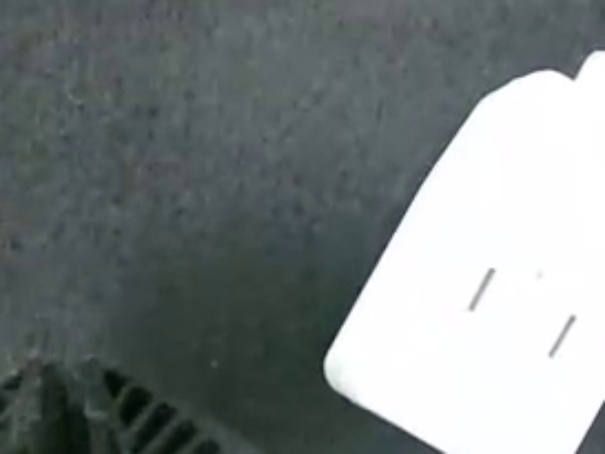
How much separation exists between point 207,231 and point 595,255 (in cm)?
5.1

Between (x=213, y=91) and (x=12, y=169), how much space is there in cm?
3.1

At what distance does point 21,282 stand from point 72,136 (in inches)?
0.87

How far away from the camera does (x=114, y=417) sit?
0.384 ft

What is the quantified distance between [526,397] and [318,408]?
30mm

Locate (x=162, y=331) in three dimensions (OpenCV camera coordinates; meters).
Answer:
(-0.020, 0.015, 0.143)

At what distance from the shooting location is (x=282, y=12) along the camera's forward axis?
0.15m

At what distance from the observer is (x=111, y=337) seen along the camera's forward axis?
14.2cm

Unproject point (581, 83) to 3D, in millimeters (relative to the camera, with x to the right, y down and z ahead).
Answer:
(36, -19, 139)

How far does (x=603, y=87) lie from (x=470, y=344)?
38 millimetres

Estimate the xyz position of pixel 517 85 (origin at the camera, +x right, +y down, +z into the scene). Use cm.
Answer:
(2.8, -1.9, 14.2)

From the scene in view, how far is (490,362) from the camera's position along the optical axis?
13.2 centimetres

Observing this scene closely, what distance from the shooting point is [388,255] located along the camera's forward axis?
147 millimetres

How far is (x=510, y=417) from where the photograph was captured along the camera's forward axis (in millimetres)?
131

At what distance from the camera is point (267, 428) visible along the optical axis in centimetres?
14.6

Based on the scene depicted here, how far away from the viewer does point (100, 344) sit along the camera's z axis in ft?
0.46

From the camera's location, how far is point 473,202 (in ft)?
0.45
